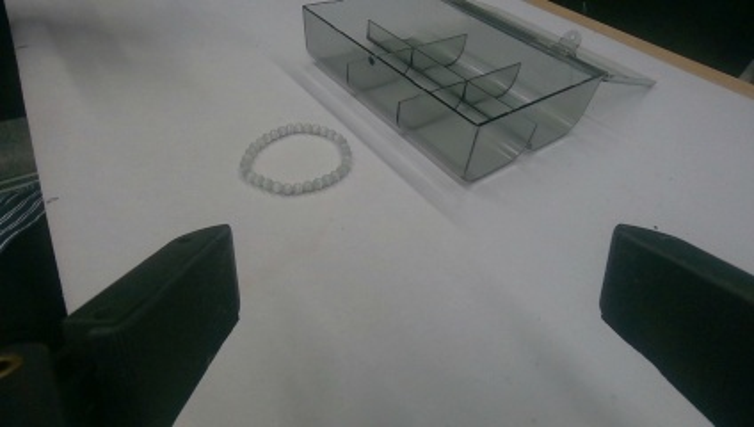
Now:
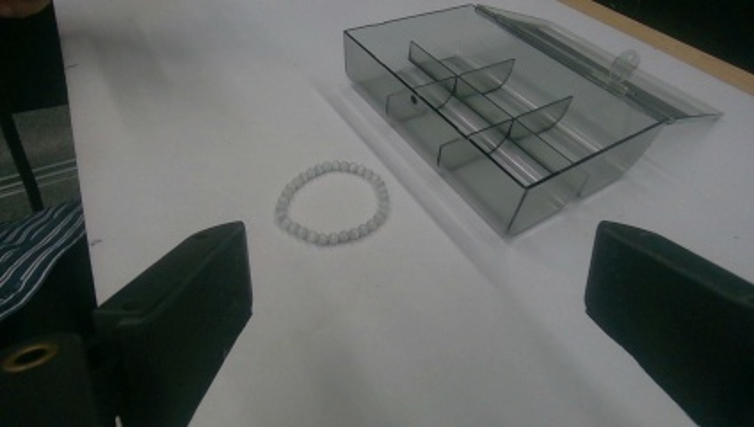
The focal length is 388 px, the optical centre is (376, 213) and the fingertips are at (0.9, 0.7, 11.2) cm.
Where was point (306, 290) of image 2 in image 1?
[272, 233]
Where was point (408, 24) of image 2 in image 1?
[365, 3]
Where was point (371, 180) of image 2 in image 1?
[333, 139]
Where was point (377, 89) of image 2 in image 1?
[338, 62]
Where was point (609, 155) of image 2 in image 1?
[551, 107]
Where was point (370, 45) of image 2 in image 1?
[328, 17]
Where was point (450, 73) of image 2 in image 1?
[407, 46]
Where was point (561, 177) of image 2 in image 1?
[508, 120]
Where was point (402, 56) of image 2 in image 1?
[361, 34]
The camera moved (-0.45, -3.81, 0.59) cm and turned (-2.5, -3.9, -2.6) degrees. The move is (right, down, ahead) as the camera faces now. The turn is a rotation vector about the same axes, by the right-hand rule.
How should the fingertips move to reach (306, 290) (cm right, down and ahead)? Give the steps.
In image 1: (272, 233)
Lens distortion: small
Corrected for the turn = (272, 233) rotated by (2.5, 3.9, 2.6) degrees = (300, 212)
Parallax in y = 212 - 290 = -78 px
Pixels from centre = 212 - 213 = -1 px
Depth = (focal length * move down - pixels from centre * move ahead) / parallax = (388 * (-3.81) - (-1) * 0.59) / (-78) = (-1478.28 - (-0.59)) / (-78) = -1477.69 / (-78) = 18.9 cm
Right of the camera = (x - centre x) * depth / focal length = (306 - 376) * 18.9 / 388 = -3.4 cm
Down from the camera = (y - centre y) * depth / focal length = (290 - 213) * 18.9 / 388 = 3.8 cm
Offset = (right, down, depth) - fingertips = (-3.4, 3.8, 18.9) - (0.9, 0.7, 11.2) = (-4.3, 3.1, 7.7) cm
Would closing now pinch that exact spot? no
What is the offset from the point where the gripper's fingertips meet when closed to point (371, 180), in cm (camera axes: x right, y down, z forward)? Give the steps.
In image 1: (333, 139)
Lens distortion: small
Corrected for the turn = (333, 139) rotated by (2.5, 3.9, 2.6) degrees = (363, 120)
Parallax in y = 120 - 180 = -60 px
Pixels from centre = 120 - 213 = -93 px
Depth = (focal length * move down - pixels from centre * move ahead) / parallax = (388 * (-3.81) - (-93) * 0.59) / (-60) = (-1478.28 - (-54.87)) / (-60) = -1423.41 / (-60) = 23.7 cm
Right of the camera = (x - centre x) * depth / focal length = (371 - 376) * 23.7 / 388 = -0.3 cm
Down from the camera = (y - centre y) * depth / focal length = (180 - 213) * 23.7 / 388 = -2.0 cm
Offset = (right, down, depth) - fingertips = (-0.3, -2.0, 23.7) - (0.9, 0.7, 11.2) = (-1.2, -2.7, 12.5) cm
Would closing now pinch that exact spot? no
